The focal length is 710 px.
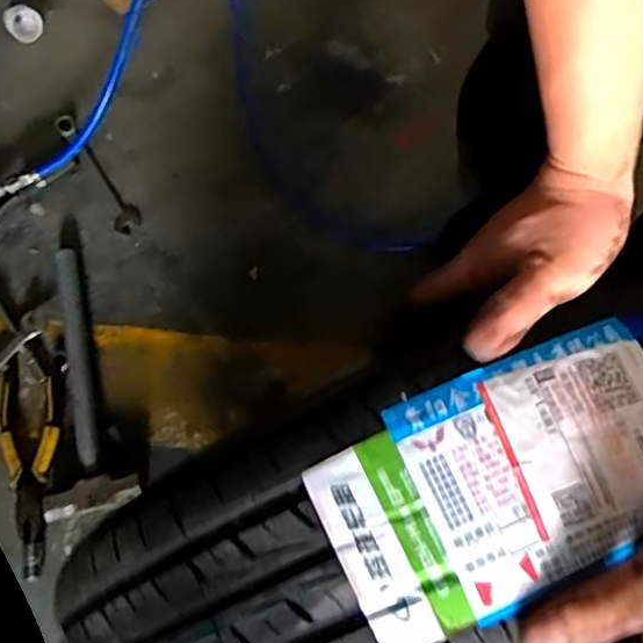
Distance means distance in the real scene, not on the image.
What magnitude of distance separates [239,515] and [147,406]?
1.851ft

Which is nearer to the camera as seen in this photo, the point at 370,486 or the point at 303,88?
the point at 370,486

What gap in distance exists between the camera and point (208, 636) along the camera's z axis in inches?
12.97

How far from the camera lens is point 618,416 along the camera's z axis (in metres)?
0.34

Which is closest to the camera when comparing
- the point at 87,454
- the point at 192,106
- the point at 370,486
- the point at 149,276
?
the point at 370,486

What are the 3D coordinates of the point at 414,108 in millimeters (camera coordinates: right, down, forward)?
(135, -308, 1029)

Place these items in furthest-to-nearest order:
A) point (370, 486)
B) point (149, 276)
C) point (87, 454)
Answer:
1. point (149, 276)
2. point (87, 454)
3. point (370, 486)

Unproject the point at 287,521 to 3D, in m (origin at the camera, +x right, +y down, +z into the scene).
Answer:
(-0.016, 0.091, 0.323)

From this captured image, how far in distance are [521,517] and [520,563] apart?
19mm

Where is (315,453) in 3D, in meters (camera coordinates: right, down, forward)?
(-0.003, 0.061, 0.329)

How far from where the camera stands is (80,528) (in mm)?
787

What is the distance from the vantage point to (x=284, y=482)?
12.93 inches

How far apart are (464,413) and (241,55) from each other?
0.88 m

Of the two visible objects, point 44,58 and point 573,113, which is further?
point 44,58

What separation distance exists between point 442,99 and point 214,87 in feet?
1.09

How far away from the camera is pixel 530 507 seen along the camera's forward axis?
1.026 ft

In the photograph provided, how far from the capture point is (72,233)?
92.2 cm

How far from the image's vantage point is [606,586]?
28.9 centimetres

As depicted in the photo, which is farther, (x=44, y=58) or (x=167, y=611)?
(x=44, y=58)

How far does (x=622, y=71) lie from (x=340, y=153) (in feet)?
2.25

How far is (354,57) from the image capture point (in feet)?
3.50

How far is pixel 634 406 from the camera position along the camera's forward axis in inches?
13.39

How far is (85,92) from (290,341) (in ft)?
1.53
